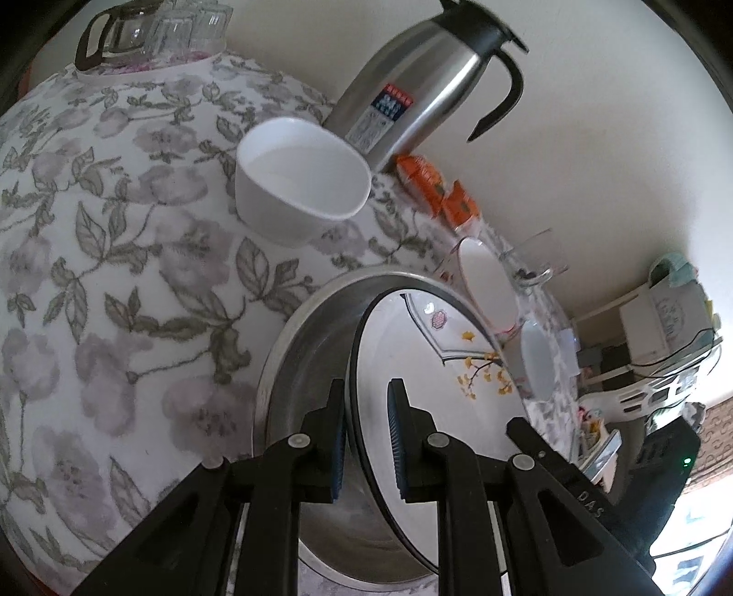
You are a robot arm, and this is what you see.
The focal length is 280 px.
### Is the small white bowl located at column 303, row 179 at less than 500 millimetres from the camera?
Yes

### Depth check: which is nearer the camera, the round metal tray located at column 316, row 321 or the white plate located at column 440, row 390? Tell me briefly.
Going with the round metal tray.

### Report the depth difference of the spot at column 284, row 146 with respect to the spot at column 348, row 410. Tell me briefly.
Looks like 110 millimetres.

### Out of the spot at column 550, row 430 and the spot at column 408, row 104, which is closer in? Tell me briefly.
The spot at column 408, row 104 sits closer.

